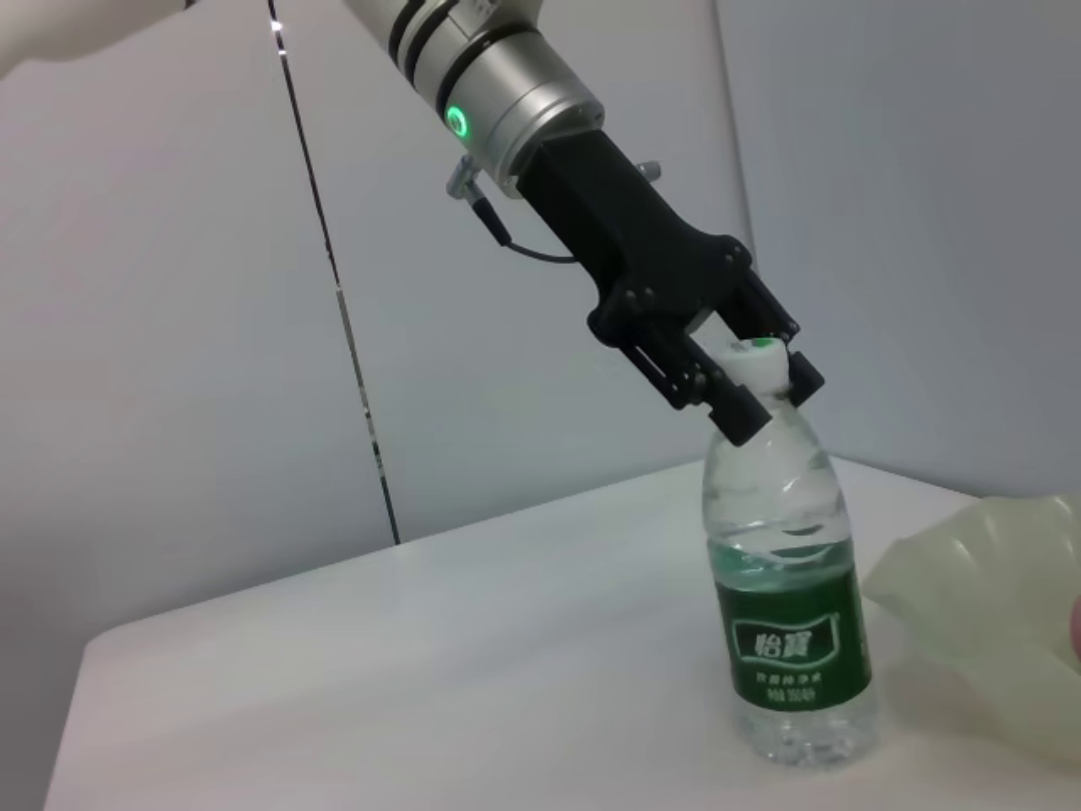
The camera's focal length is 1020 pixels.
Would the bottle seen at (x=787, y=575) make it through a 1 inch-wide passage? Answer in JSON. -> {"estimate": false}
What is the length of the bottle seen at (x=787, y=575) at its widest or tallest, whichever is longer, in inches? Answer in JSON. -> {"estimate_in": 7.2}
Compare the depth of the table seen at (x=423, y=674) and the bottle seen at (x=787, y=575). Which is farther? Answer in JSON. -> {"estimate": "table"}
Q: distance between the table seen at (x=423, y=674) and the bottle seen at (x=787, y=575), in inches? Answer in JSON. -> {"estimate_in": 10.2}
